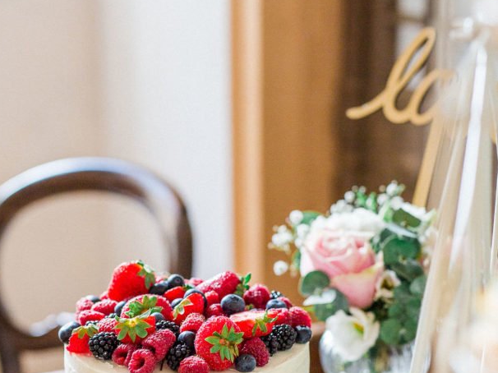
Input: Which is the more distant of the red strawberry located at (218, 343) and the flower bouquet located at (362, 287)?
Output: The flower bouquet.
